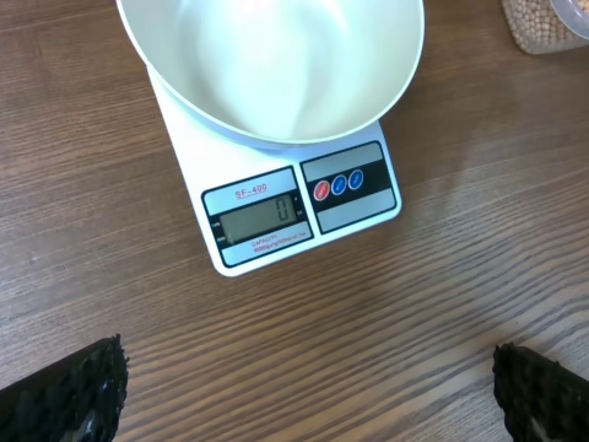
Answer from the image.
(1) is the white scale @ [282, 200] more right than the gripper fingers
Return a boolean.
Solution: False
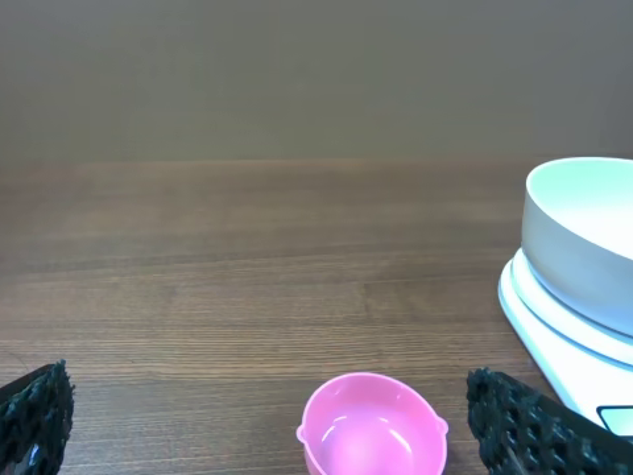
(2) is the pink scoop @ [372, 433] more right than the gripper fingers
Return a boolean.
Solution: True
